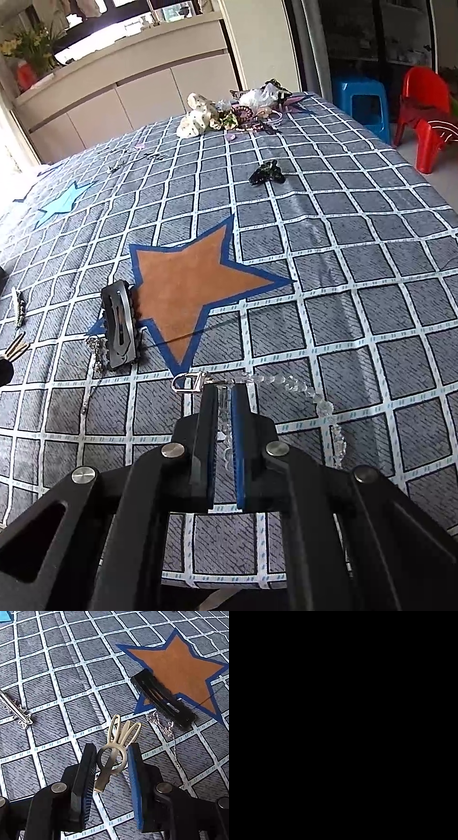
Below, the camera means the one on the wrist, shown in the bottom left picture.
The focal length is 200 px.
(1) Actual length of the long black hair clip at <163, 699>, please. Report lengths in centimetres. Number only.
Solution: 8
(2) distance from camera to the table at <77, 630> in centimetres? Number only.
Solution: 27
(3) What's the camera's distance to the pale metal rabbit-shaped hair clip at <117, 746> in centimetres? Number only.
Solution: 13
